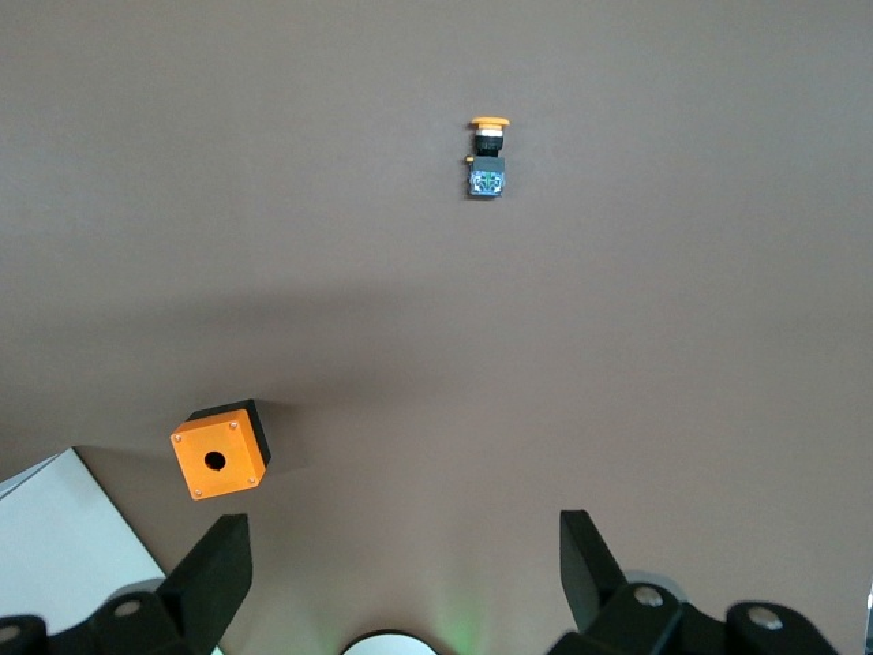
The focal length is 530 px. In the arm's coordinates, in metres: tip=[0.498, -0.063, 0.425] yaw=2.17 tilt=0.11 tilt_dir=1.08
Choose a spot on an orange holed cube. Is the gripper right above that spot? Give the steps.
Orange holed cube: pixel (223, 450)
Spot straight below the gripper: (405, 300)
Gap right in the image ≈ -0.192 m
Gap up in the image ≈ -0.143 m
Image right, in the arm's axes = (cos(yaw), sin(yaw)) = (cos(2.17), sin(2.17)) = (-0.564, 0.826)
Image up, in the arm's axes = (-sin(yaw), cos(yaw)) = (-0.826, -0.564)
Move = gap right × image right + gap up × image up = -0.192 × (-0.564, 0.826) + (-0.143) × (-0.826, -0.564) = (0.226, -0.078) m
Goal = tip + move = (0.498, -0.063) + (0.226, -0.078) = (0.724, -0.141) m
Length of the move = √(0.226² + (-0.078)²) = 0.239 m
Lined up (within 0.02 m)? 0.239 ≥ 0.02, so no
